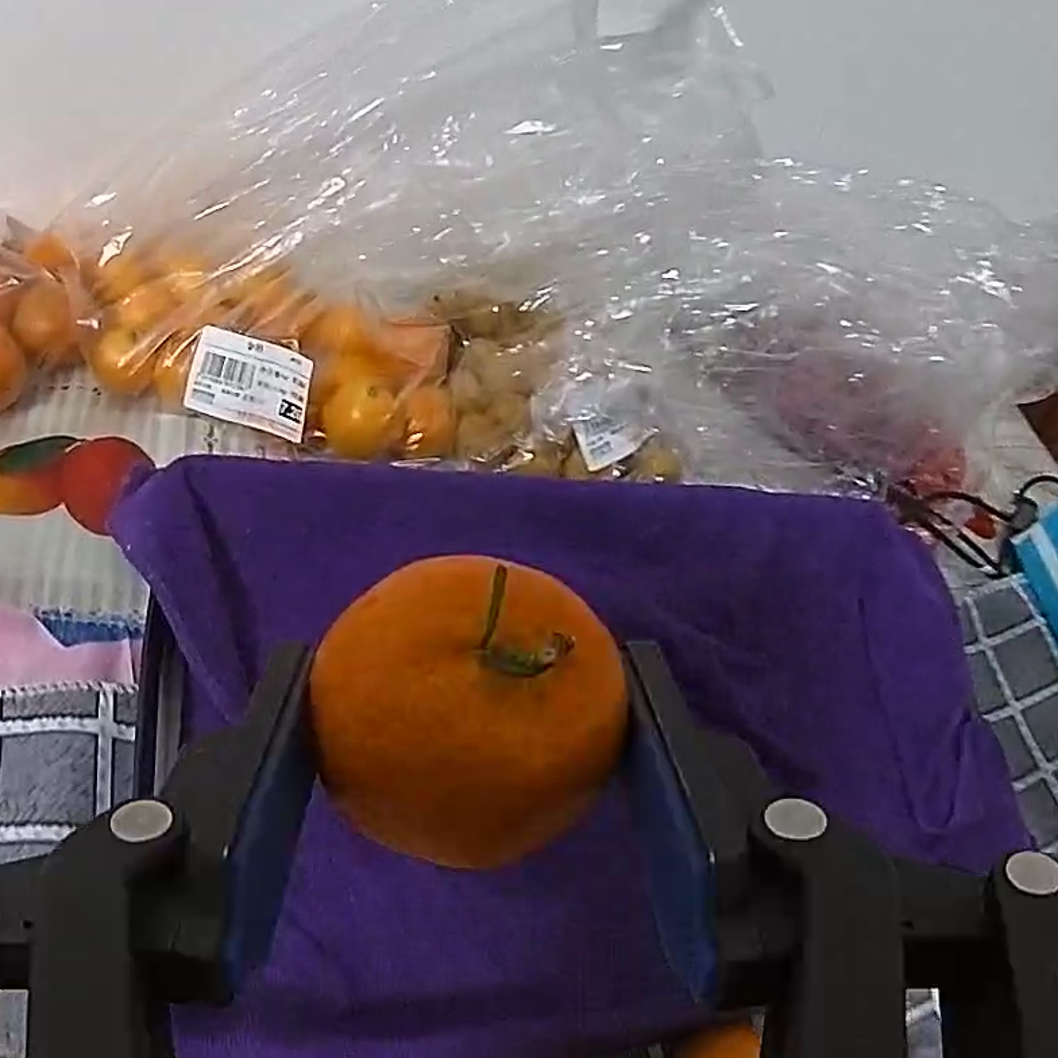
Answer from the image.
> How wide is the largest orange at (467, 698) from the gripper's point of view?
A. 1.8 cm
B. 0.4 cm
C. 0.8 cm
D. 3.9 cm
D
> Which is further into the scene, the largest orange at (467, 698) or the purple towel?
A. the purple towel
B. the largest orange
A
